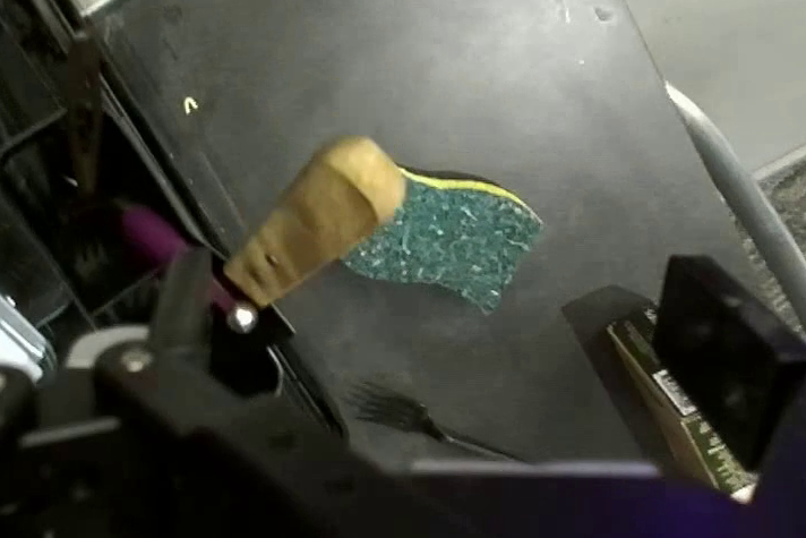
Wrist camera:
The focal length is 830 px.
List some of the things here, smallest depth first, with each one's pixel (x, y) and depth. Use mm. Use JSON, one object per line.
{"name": "green sponge", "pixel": [466, 236], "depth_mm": 493}
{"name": "black fork", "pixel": [375, 402], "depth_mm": 569}

